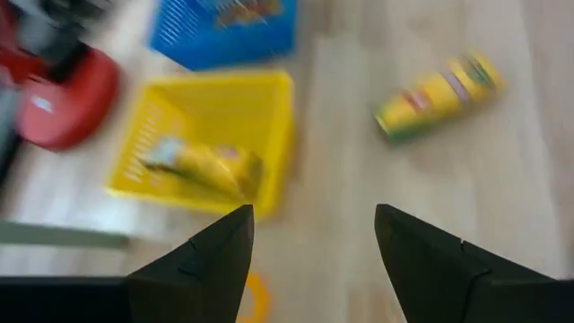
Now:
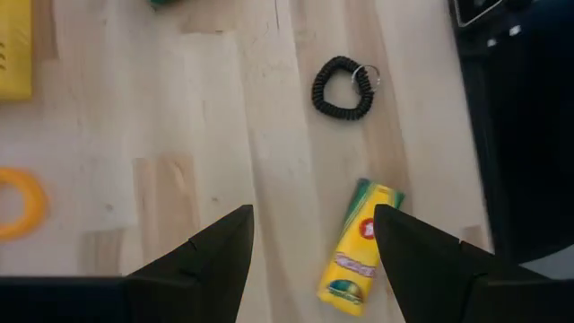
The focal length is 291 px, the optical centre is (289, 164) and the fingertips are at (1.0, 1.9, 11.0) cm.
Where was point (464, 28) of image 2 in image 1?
out of view
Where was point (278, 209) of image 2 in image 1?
out of view
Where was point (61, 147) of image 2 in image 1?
[289, 259]
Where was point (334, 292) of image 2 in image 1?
out of view
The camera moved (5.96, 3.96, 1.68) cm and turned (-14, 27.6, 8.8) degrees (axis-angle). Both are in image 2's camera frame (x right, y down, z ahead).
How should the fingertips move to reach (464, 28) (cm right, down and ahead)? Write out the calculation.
Same point in image 1: out of view, so can't triangulate
Depth ≈ 24.6 cm
Right of the camera ≈ 14.9 cm
Down from the camera ≈ -11.7 cm
From the fingertips = (right, down, depth) − fingertips = (14.9, -11.7, 24.6) − (1.0, 1.9, 11.0) = (13.9, -13.6, 13.6) cm
Would the fingertips close on that exact spot? no
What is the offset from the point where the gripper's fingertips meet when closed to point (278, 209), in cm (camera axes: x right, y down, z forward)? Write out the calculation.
Same point in image 1: out of view, so can't triangulate
Depth ≈ 22.4 cm
Right of the camera = (x − centre x) × depth / focal length = (278 − 289) × 22.4 / 291 = -0.8 cm
Down from the camera = (y − centre y) × depth / focal length = (209 − 164) × 22.4 / 291 = 3.5 cm
From the fingertips = (right, down, depth) − fingertips = (-0.8, 3.5, 22.4) − (1.0, 1.9, 11.0) = (-1.8, 1.6, 11.4) cm
Would the fingertips close on that exact spot? no
